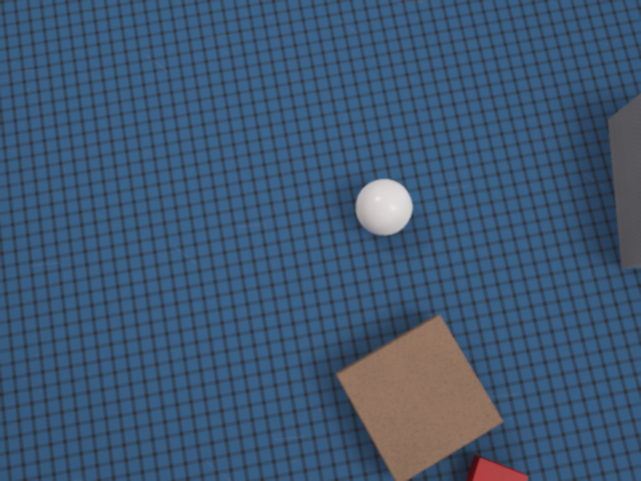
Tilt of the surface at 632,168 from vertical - 0°
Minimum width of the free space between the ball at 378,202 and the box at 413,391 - 65 millimeters
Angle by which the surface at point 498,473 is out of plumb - 90°
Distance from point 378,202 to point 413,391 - 128 millimeters
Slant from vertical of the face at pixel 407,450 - 90°
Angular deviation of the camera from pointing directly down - 10°
